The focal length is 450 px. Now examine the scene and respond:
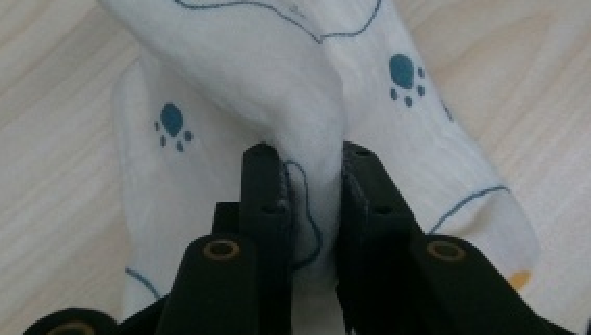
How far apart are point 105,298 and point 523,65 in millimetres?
169

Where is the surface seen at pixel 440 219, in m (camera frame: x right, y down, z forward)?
(0.038, 0.014, 0.123)

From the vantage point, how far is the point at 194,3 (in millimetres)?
86

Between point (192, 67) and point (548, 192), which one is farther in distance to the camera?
point (548, 192)

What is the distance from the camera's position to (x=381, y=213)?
0.260ft

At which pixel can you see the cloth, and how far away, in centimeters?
(263, 57), 8.7 centimeters

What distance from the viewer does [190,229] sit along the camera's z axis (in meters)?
0.13

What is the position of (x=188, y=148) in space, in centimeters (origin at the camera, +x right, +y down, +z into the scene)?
(-2.9, -0.5, 12.2)

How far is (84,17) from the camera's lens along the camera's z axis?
0.16 meters

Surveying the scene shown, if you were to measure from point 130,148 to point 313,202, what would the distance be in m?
0.08

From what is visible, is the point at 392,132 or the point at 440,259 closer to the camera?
the point at 440,259

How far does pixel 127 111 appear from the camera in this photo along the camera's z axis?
0.15 m

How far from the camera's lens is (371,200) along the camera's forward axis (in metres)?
0.08

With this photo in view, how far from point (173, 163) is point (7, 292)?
85mm

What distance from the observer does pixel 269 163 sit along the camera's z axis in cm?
9.2

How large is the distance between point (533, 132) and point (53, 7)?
18.0cm

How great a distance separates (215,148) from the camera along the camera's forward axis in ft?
0.38

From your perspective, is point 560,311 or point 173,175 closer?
point 173,175
